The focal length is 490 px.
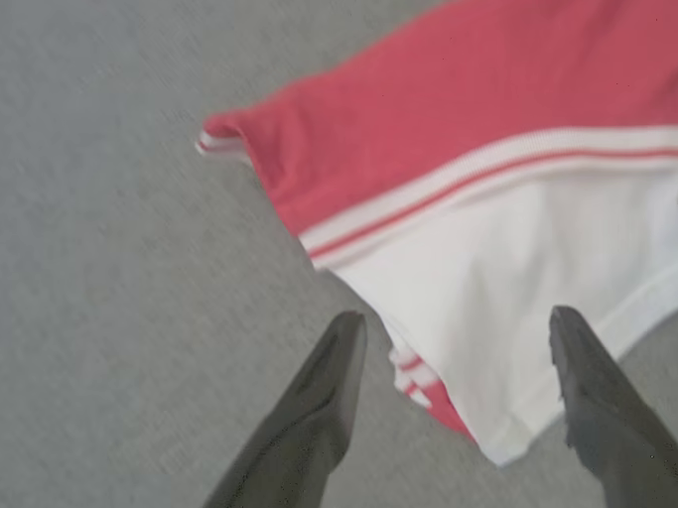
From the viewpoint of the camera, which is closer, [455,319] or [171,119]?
[455,319]

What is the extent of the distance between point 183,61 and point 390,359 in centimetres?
17.8

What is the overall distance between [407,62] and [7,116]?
0.207m

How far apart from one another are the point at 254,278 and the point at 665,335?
7.06 inches

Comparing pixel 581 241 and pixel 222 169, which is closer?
pixel 581 241

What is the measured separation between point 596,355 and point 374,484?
0.462 feet

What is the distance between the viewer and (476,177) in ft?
0.606

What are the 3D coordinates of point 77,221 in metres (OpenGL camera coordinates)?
(-0.117, 0.014, -0.254)

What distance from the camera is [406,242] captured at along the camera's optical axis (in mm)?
190

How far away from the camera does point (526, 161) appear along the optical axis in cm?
18.1

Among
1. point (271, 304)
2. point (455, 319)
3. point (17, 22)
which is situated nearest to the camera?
point (455, 319)

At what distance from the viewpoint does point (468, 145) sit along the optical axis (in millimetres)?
190

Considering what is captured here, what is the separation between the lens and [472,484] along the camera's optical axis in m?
0.186

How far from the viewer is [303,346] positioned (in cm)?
21.1

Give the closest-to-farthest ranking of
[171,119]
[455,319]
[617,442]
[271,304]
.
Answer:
[617,442] < [455,319] < [271,304] < [171,119]

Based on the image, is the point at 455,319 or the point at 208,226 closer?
the point at 455,319

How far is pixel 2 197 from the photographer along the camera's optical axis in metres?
0.271

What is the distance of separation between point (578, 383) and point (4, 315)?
0.259 m

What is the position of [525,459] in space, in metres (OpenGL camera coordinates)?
(0.075, -0.085, -0.184)

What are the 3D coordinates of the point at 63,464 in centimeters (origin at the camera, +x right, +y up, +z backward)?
(-11.5, -9.0, -22.7)

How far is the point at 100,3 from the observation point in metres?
0.290

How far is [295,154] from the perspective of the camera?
20.1cm

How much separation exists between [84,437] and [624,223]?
0.798 feet
